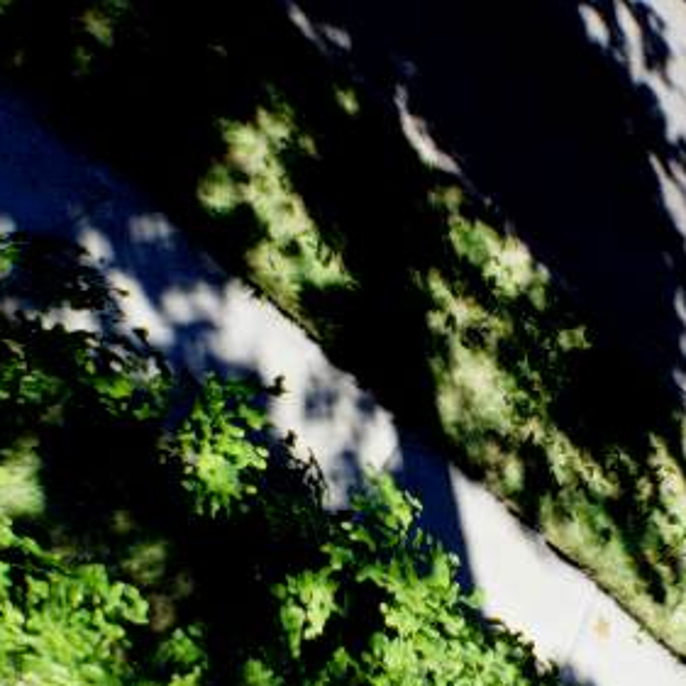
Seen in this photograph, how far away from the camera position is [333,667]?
3.08 meters

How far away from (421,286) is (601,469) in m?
1.90

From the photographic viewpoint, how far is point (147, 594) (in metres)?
4.01

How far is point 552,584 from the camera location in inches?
196

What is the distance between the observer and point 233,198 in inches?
206

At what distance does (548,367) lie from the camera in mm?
5801

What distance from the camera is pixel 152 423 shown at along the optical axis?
435 centimetres

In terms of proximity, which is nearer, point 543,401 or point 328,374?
point 328,374

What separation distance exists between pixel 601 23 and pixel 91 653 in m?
7.87

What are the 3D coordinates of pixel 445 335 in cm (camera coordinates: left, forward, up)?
(-74, 546, 1)

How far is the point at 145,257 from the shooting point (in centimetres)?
478

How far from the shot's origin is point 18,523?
3.94 meters

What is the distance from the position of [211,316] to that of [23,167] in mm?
1254

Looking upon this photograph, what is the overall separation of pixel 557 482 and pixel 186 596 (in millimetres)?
2684

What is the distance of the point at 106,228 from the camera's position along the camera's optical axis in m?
4.76

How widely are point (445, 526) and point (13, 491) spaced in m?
2.46

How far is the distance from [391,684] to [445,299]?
9.96 ft

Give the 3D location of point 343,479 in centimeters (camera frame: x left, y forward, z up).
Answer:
(-2, 467, -86)

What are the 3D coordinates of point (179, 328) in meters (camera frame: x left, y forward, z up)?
(0.91, 4.67, 0.04)
